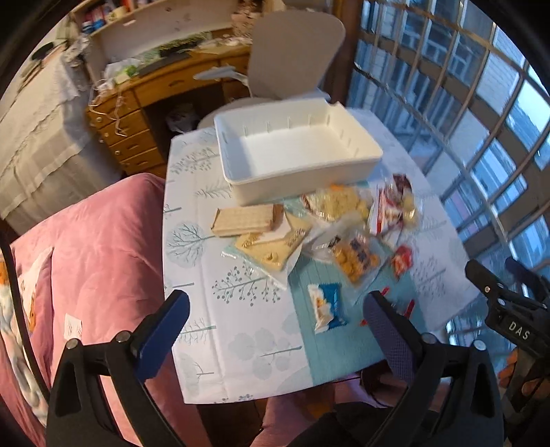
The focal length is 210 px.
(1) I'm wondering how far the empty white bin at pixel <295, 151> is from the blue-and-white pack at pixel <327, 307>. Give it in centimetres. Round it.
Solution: 37
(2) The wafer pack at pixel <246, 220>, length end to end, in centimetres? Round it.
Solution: 13
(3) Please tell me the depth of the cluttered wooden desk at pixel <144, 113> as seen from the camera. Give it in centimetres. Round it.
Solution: 93
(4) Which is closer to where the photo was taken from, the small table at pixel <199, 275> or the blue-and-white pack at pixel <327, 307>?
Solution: blue-and-white pack
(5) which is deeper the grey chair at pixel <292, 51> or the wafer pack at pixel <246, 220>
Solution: grey chair
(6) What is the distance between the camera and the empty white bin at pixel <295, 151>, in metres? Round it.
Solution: 0.49
